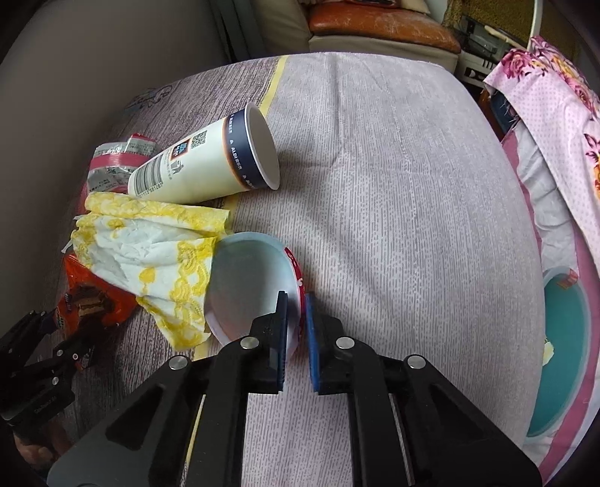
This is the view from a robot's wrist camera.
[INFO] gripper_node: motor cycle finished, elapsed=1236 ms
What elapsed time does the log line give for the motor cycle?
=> 1236 ms
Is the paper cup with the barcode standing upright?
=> No, the cup is lying on its side.
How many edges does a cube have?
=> 12 edges
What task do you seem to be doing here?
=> You seem to be picking up used cups, wrappers and other litter, perhaps to clear them away.
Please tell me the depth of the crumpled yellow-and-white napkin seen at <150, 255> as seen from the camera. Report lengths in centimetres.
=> 11.1 centimeters
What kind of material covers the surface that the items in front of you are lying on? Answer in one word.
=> Fabric
